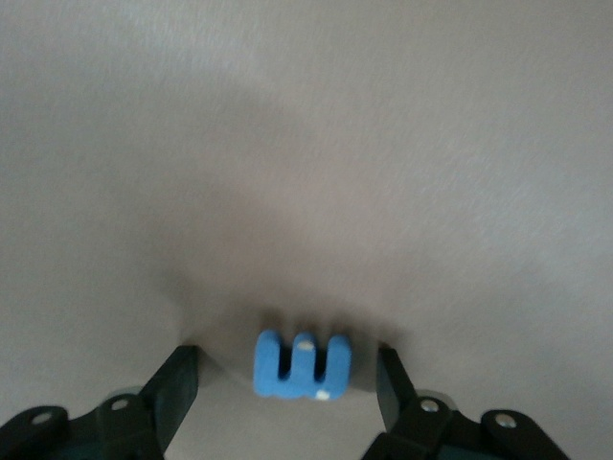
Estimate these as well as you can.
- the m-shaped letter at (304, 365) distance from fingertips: 30mm.
